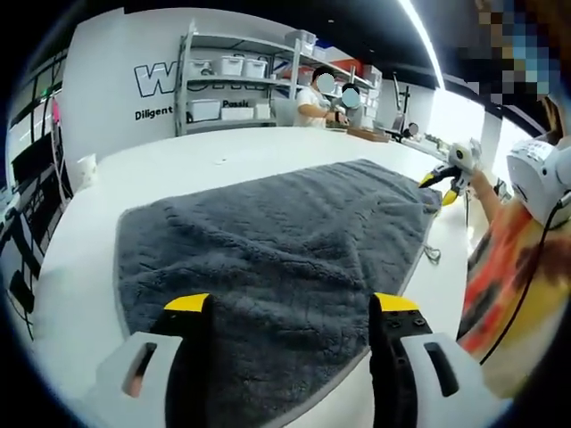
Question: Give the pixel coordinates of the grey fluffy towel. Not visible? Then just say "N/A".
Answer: column 268, row 241

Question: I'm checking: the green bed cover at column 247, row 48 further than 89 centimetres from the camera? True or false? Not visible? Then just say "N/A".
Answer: N/A

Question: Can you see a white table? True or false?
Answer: True

